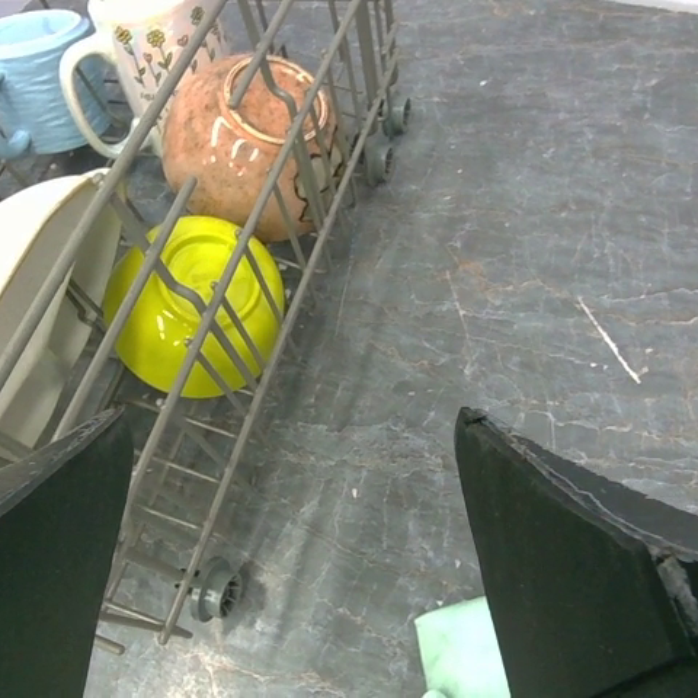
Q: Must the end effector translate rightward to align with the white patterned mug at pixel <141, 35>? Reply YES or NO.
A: NO
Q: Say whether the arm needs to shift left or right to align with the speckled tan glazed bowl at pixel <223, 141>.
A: The answer is left.
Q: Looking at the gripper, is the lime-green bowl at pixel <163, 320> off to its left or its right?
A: Easy: left.
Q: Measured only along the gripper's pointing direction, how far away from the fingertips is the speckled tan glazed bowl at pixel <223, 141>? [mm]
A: About 255 mm, forward only.
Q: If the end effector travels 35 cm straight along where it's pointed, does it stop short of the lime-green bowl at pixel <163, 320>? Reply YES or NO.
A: NO
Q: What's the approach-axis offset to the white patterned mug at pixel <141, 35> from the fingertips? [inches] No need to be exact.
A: Looks like 13 in.
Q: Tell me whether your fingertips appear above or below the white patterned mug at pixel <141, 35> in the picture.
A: In the picture, the fingertips are below the white patterned mug at pixel <141, 35>.
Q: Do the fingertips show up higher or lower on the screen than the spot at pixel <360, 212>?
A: In the photo, the fingertips appear lower than the spot at pixel <360, 212>.
